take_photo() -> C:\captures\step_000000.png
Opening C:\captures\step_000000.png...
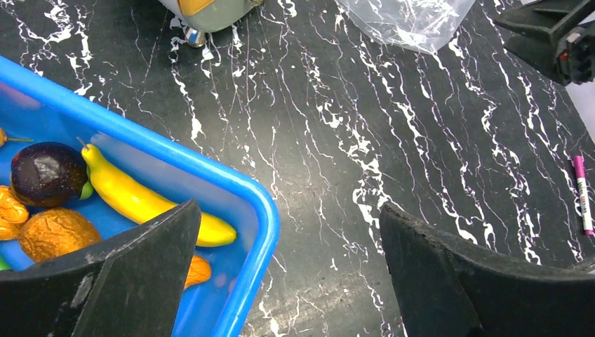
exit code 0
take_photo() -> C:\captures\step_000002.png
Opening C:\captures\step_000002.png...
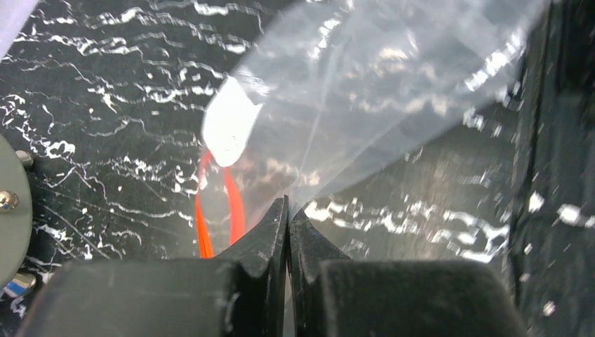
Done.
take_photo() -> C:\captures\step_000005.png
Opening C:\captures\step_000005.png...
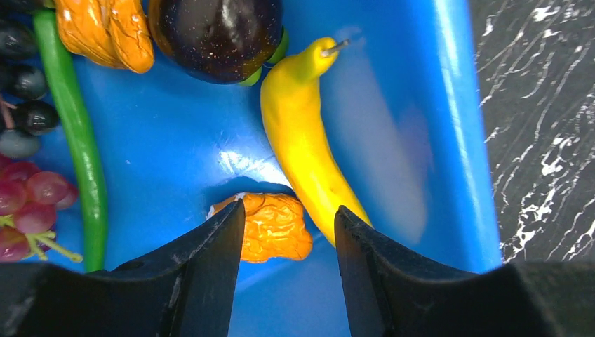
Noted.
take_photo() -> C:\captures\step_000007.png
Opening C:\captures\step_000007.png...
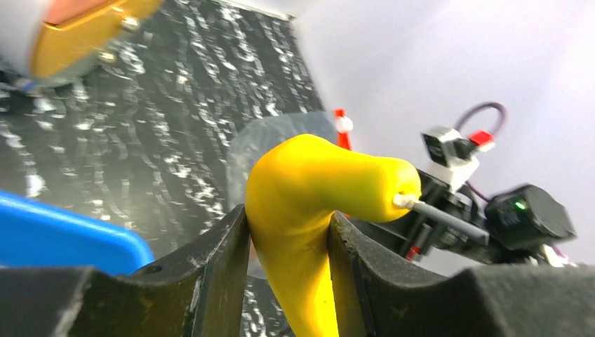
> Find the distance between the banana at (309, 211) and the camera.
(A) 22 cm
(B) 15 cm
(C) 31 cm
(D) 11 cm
(D) 11 cm
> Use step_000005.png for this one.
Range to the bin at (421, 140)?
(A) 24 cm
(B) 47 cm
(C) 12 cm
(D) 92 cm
(C) 12 cm
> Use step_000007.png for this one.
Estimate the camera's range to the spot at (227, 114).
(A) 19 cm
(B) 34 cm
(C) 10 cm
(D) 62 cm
(D) 62 cm
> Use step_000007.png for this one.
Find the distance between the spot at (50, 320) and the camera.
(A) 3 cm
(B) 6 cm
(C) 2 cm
(A) 3 cm
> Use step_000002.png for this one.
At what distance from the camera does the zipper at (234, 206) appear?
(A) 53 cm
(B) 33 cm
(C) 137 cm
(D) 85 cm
(B) 33 cm
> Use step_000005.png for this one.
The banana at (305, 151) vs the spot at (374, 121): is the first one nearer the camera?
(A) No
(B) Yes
(A) No
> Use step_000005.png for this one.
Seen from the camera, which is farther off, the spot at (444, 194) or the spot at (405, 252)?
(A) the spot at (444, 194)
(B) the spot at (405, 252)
(A) the spot at (444, 194)
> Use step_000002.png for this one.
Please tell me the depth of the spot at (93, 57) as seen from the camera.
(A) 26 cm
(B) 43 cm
(B) 43 cm
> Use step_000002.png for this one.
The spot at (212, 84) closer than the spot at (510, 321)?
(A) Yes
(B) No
(B) No
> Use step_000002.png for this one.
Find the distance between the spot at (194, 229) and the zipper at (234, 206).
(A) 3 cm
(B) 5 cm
(B) 5 cm
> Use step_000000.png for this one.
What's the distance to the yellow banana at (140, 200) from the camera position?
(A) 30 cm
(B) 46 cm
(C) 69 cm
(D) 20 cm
(A) 30 cm
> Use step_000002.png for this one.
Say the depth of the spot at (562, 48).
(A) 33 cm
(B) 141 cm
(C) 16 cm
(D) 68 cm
(A) 33 cm
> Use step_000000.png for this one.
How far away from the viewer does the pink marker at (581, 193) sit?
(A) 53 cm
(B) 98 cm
(A) 53 cm
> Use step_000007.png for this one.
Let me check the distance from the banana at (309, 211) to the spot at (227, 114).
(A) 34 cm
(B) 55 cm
(B) 55 cm
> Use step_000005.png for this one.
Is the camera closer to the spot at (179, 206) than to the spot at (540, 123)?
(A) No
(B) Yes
(B) Yes
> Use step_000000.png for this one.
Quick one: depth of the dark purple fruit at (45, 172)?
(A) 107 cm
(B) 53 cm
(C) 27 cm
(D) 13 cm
(C) 27 cm
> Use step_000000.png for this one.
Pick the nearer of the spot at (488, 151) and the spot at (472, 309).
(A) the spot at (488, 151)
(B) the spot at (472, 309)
(B) the spot at (472, 309)
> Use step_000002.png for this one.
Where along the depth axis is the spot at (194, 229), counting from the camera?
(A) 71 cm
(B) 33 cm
(B) 33 cm
